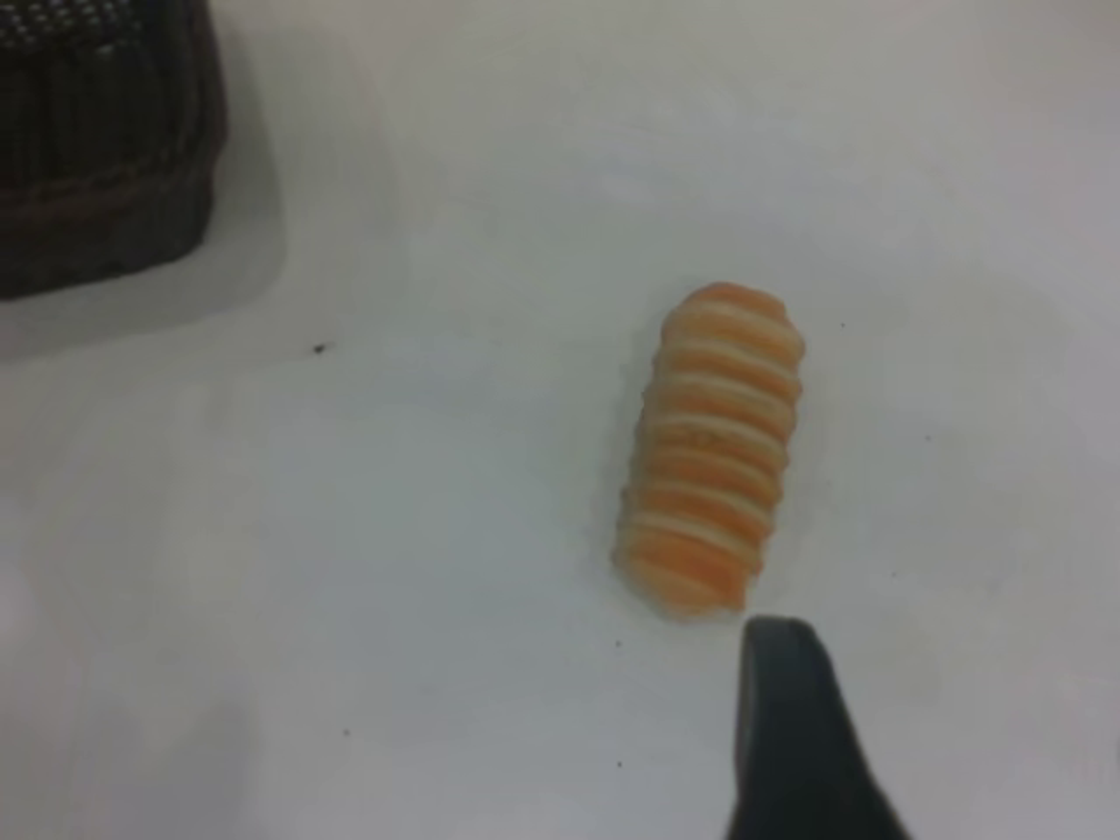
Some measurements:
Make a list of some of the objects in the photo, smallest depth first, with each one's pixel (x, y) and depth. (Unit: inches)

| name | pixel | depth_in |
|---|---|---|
| orange ridged bread roll | [718, 420] | 16.9 |
| black mesh basket | [112, 118] | 19.1 |

